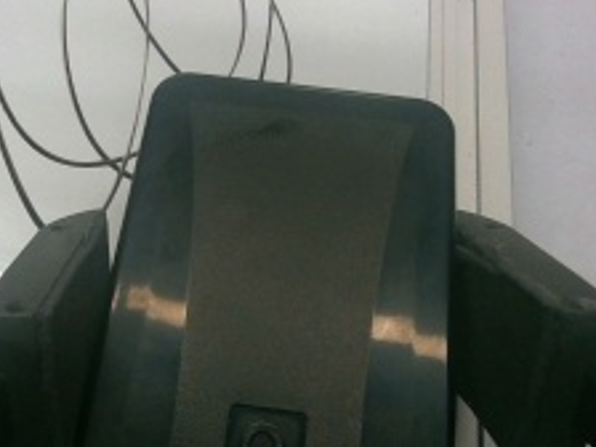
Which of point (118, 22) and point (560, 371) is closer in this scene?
point (560, 371)

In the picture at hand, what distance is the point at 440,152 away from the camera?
3.57 inches

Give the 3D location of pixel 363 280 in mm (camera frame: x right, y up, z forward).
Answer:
(9, -8, 81)

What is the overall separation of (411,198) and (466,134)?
5.1 centimetres

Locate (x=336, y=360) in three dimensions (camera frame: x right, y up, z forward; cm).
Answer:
(0.5, -1.8, 7.6)

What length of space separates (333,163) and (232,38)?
0.07 metres

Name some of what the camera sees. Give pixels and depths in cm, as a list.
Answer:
- eraser (283,246): 8.1 cm
- scribble (65,86): 13.4 cm

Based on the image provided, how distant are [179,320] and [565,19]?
5.42 inches

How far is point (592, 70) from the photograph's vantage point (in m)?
0.16

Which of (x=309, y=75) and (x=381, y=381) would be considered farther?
(x=309, y=75)

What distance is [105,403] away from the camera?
0.07 m

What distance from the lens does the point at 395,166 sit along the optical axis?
8.9 centimetres

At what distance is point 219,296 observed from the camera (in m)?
0.08

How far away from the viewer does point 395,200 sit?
3.41 inches

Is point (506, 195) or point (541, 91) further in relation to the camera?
point (541, 91)

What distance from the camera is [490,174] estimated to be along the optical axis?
0.13 m

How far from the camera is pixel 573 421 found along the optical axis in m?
0.07

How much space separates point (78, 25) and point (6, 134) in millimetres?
34
